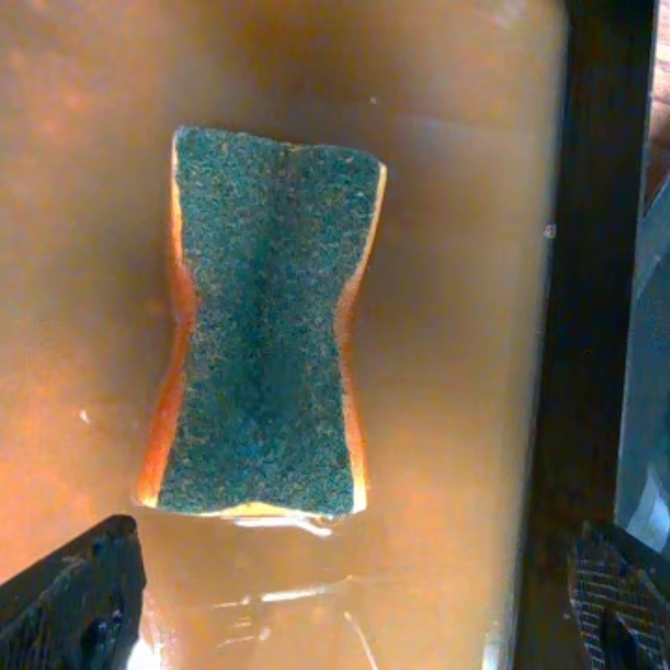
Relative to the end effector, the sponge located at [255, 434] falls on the left.
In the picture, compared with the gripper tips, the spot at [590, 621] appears lower.
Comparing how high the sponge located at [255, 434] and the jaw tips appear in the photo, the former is higher.
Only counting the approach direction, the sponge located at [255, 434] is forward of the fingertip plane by 4.2 centimeters.
